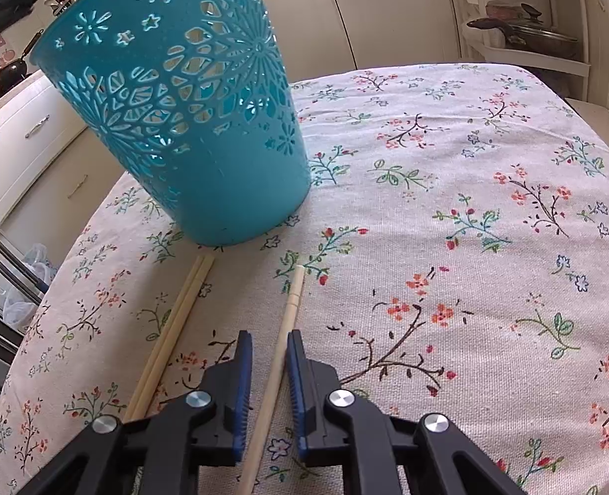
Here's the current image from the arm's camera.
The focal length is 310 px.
point (273, 119) depth value: 14.4 centimeters
point (17, 256) distance to camera: 73.5 centimeters
range to point (182, 165): 13.4 centimeters
camera depth of point (53, 397): 13.4 centimeters
point (262, 194) → point (53, 397) length: 19.6 centimeters
point (262, 194)/point (336, 22) closer to camera: Point (262, 194)
